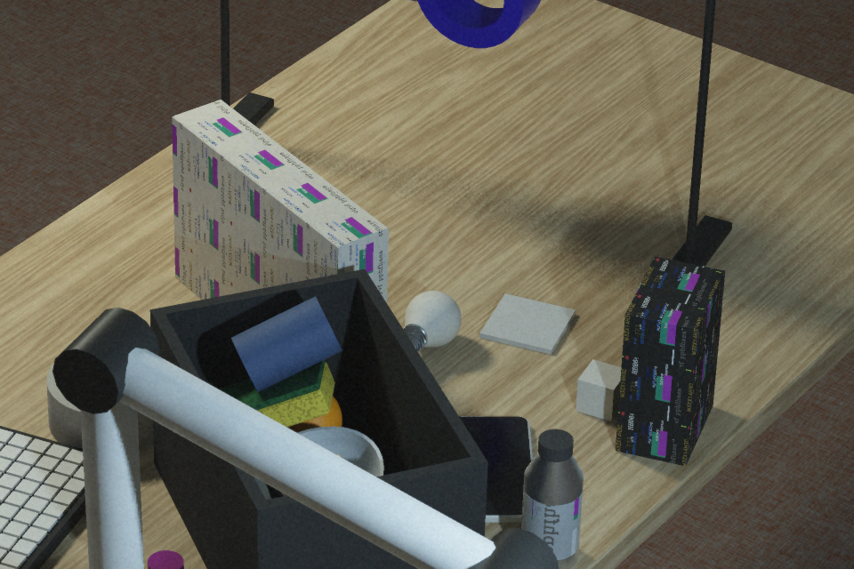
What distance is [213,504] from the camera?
2829 mm

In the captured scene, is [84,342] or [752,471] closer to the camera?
[84,342]

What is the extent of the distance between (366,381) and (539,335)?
0.250 metres

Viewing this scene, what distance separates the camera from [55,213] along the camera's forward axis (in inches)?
189.09

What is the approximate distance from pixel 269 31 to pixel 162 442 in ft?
7.683

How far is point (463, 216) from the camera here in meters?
3.369

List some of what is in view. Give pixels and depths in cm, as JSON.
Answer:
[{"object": "box", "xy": [669, 360], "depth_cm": 297.5}, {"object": "cylinder", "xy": [286, 344], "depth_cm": 288.2}]

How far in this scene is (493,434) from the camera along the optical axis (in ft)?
10.018

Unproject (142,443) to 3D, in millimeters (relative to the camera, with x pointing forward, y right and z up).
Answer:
(3028, -258, -144)

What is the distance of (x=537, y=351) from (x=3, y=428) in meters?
0.516

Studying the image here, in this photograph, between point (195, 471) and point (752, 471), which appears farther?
point (752, 471)

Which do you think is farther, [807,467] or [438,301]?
[807,467]

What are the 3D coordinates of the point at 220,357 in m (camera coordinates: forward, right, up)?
(2.965, -0.184, -0.065)

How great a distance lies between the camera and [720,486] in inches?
169.74

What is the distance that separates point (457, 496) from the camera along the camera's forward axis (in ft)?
9.060

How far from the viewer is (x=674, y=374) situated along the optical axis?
2.982 m

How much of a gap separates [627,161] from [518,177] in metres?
0.120

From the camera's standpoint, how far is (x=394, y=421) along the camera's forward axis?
9.660ft
